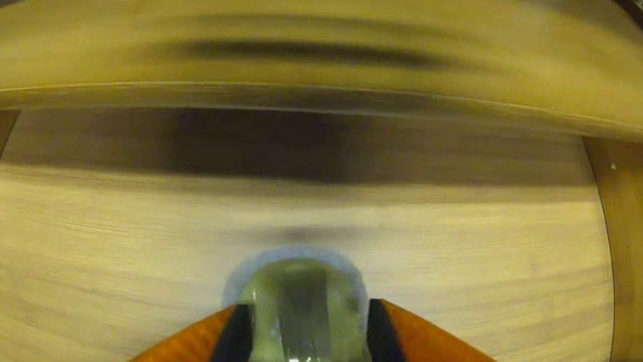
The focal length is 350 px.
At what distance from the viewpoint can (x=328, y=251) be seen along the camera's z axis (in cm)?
19.5

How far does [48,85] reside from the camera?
0.310 feet

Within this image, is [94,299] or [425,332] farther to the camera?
[94,299]

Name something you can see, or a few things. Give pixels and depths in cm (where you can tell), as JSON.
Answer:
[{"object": "open drawer", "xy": [303, 245], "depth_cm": 19.5}, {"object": "clear glass jar", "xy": [305, 347]}]

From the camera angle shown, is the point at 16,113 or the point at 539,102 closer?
the point at 539,102

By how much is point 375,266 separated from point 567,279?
150 mm

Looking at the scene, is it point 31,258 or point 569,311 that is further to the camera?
point 569,311

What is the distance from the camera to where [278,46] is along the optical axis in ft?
0.357

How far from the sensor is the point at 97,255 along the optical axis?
177mm

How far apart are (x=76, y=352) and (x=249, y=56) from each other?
8.31 inches

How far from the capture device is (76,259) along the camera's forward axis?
0.173 m

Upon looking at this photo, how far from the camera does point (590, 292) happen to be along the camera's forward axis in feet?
0.652

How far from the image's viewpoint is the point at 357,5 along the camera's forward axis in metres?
0.123

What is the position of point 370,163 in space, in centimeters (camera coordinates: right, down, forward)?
(3.1, -1.3, 22.1)

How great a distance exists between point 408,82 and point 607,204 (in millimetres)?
246

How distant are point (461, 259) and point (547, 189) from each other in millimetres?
101

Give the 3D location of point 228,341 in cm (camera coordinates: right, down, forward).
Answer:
(-3.3, 6.7, 11.3)

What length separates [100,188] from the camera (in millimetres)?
193
